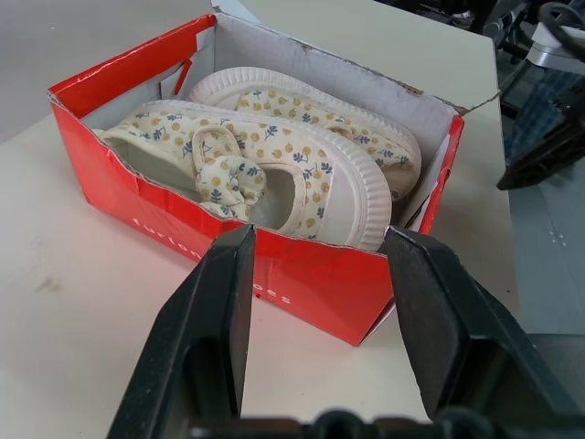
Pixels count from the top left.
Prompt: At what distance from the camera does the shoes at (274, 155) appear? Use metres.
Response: ~0.207 m

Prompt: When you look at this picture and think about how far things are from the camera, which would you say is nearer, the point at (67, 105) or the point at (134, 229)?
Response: the point at (67, 105)

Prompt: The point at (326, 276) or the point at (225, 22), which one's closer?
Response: the point at (326, 276)

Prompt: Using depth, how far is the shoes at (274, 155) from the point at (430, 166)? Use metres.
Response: ~0.113 m

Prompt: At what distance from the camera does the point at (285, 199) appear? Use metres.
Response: ~0.210 m

